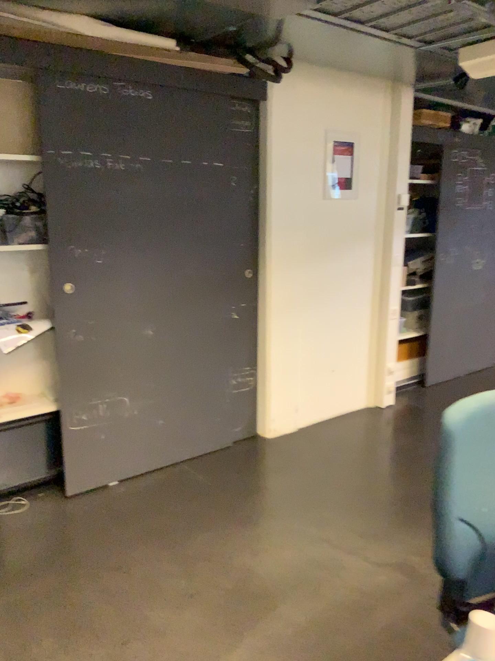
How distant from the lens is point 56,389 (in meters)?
2.70

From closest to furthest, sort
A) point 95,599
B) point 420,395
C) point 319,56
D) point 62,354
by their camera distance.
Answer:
point 95,599
point 62,354
point 319,56
point 420,395

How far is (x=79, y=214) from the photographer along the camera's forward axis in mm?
2580

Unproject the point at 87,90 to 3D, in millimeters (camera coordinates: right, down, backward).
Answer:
(-729, -1077, -2498)

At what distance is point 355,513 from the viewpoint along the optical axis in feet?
8.61

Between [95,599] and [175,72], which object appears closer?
[95,599]

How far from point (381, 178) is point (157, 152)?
1685mm

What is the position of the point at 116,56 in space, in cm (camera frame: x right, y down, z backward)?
(-60, -122, -249)

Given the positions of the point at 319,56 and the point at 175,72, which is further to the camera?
the point at 319,56

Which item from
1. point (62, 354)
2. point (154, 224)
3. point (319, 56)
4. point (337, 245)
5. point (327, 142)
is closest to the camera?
point (62, 354)

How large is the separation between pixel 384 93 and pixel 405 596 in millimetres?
3030

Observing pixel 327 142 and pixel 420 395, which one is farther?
pixel 420 395

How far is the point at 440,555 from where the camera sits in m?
1.09

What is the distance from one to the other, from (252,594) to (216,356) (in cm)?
142

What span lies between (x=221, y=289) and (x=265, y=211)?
0.53 meters

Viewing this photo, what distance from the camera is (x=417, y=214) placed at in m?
4.55

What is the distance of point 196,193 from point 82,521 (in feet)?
5.68

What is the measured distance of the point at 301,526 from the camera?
2.53 metres

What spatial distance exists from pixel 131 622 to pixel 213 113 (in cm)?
239

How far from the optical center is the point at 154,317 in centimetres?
292

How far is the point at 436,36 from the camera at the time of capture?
2352 millimetres

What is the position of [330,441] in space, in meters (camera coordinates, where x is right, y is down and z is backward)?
(0.51, 0.71, -3.47)

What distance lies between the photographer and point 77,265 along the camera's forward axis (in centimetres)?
262
